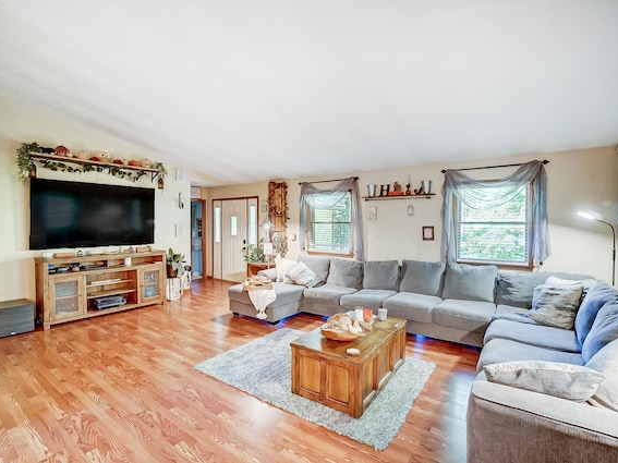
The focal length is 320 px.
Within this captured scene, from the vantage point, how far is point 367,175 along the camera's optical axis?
17.6ft

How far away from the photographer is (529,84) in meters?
2.76

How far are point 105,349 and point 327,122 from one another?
12.0 feet

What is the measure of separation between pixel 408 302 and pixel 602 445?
8.56ft

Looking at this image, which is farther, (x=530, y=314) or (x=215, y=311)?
(x=215, y=311)

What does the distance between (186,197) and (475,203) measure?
16.6ft

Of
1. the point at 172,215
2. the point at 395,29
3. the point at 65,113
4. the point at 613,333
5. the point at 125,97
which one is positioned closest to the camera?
the point at 613,333

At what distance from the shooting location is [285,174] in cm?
617

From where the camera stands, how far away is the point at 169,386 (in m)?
2.77

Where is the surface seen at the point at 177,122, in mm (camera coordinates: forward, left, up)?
(4468, 1828, 1511)

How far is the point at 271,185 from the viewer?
6.43 meters

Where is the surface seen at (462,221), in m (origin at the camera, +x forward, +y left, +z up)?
(4.61, -2.20, 0.14)

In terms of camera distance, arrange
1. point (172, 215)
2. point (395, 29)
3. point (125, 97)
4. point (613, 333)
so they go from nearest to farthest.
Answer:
point (613, 333) < point (395, 29) < point (125, 97) < point (172, 215)

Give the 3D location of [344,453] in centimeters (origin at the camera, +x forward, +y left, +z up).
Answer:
(195, -22, -135)

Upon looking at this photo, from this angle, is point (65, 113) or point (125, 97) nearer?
point (125, 97)

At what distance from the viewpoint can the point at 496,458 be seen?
148 centimetres

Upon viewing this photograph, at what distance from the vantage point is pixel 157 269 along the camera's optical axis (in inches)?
215

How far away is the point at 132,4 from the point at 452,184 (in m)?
4.11

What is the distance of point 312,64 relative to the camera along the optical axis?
2.87 metres

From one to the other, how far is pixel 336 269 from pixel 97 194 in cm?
389

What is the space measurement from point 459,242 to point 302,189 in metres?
2.89

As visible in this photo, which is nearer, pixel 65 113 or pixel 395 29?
pixel 395 29

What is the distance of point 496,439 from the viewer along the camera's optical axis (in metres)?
1.49
